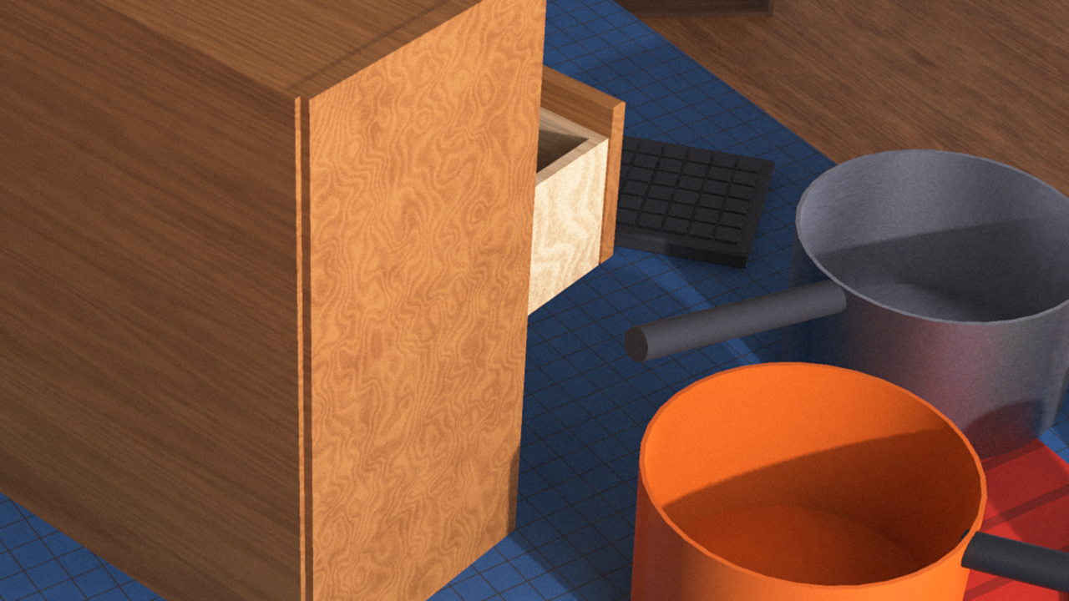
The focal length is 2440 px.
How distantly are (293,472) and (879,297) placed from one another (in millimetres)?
570

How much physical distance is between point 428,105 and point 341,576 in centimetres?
29.0

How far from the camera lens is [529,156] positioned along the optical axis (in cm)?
135.1

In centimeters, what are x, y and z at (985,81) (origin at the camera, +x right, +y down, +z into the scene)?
(62.6, -30.4, 338.0)

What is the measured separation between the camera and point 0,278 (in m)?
1.412

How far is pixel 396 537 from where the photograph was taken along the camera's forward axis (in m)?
1.408

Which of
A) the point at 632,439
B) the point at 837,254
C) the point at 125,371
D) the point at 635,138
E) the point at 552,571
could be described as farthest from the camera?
the point at 635,138

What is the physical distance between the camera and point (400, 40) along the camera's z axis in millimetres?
1214

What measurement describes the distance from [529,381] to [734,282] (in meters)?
0.191

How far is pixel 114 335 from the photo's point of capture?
1.362 meters

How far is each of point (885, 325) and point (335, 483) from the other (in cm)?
40.1

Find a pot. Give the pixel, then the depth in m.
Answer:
(927, 265), 1.734 m

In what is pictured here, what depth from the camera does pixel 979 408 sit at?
156.8 centimetres

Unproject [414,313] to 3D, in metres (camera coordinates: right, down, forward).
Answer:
(-0.065, 0.007, 1.322)

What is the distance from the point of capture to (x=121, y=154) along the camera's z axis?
4.195 feet

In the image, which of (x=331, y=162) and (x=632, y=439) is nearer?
(x=331, y=162)

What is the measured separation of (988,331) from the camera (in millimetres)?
1527

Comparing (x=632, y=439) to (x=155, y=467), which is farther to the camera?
(x=632, y=439)
